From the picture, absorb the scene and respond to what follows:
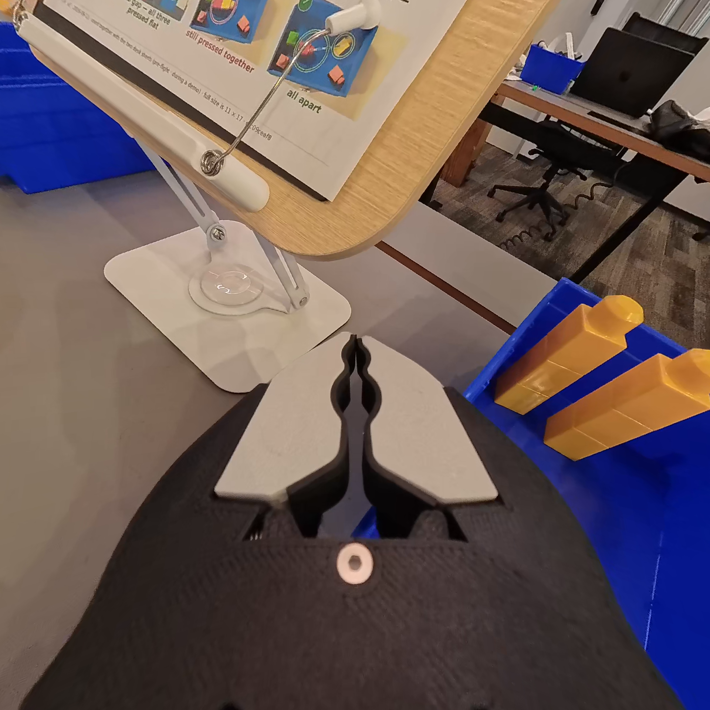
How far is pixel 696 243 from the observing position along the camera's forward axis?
9.209 ft

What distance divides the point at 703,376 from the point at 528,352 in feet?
0.35

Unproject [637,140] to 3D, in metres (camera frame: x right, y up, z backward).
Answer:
(0.964, 0.733, -1.017)

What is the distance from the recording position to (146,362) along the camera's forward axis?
10.22 inches

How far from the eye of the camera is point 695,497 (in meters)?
0.25

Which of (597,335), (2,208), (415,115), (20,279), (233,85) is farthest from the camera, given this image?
(2,208)

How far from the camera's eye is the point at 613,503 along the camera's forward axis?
26.0 cm

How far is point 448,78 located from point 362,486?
0.798 feet

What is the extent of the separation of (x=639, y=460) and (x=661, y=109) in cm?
160.8

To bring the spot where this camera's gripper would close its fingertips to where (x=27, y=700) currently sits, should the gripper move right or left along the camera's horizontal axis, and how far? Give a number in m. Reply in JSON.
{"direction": "left", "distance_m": 0.044}

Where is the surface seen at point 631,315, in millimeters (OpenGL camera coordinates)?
(186, 27, -201)

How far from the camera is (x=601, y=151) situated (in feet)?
3.80

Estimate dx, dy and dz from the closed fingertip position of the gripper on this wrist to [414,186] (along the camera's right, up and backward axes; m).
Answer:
(0.024, 0.062, 0.022)

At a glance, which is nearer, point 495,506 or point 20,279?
point 495,506

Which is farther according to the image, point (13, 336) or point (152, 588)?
point (13, 336)

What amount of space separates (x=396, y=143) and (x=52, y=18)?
273 mm

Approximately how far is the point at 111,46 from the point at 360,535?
335mm

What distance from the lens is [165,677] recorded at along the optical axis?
3.9 cm

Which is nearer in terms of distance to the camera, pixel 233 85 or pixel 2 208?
pixel 233 85

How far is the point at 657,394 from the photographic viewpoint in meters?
0.20

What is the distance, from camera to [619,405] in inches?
8.61

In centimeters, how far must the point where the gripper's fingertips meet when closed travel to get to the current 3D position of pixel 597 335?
18.1

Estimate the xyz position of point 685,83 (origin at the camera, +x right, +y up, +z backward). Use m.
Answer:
(2.906, 2.385, -2.620)

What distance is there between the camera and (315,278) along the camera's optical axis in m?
0.36

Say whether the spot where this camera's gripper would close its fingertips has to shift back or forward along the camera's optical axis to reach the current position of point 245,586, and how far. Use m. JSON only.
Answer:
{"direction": "back", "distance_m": 0.098}

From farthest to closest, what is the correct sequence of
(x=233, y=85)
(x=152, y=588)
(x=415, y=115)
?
(x=233, y=85) → (x=415, y=115) → (x=152, y=588)

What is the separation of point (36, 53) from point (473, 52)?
0.29m
